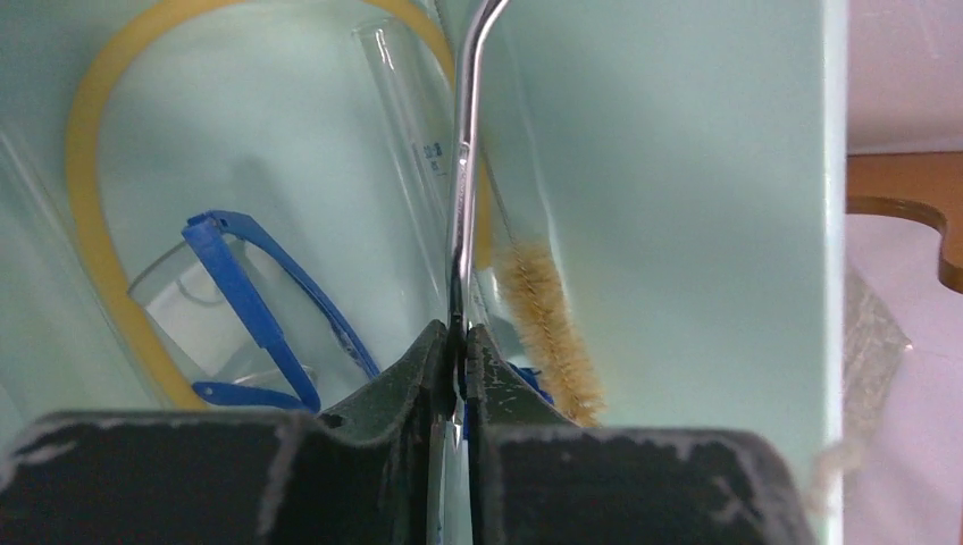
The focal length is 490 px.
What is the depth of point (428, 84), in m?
0.199
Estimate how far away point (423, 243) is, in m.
0.216
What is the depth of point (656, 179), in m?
0.152
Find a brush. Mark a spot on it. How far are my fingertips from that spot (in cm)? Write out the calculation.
Where the fingertips would meet: at (460, 333), depth ≈ 14.9 cm
Brush: at (526, 273), depth ≈ 20.2 cm
Forward = object depth − fingertip depth = 20.2 − 14.9 = 5.3 cm
Right of the fingertips ≈ 2.5 cm
Down from the fingertips ≈ -1.8 cm
Straight-line distance = √(forward² + right² + down²) = √(5.3² + 2.5² + (-1.8)²) = 6.1 cm
